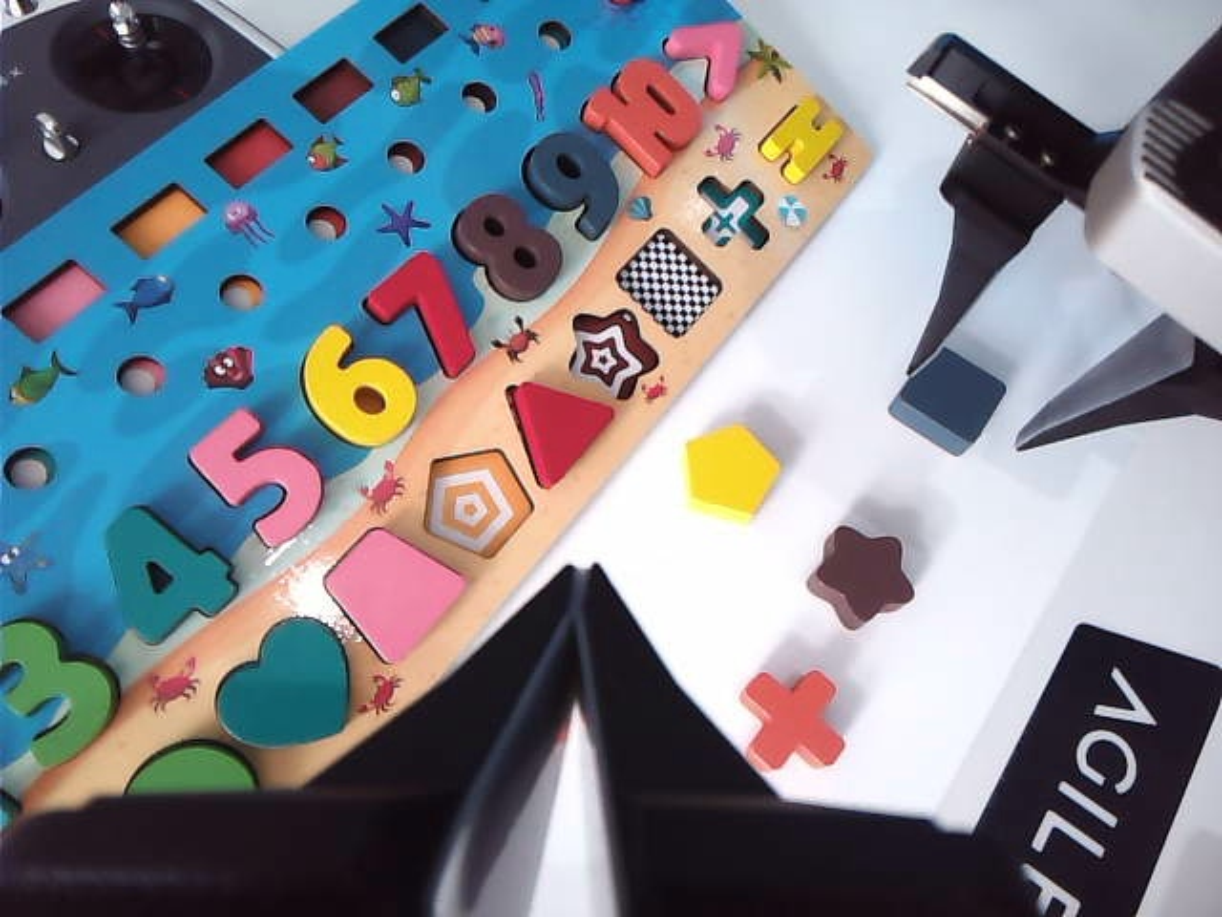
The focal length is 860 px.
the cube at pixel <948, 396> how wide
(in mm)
roughly 32 mm
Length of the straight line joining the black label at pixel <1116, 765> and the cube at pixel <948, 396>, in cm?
Approximately 14.0 cm.
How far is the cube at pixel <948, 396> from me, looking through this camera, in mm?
That's 336 mm.
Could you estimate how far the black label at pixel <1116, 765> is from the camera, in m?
Looks like 0.291 m.
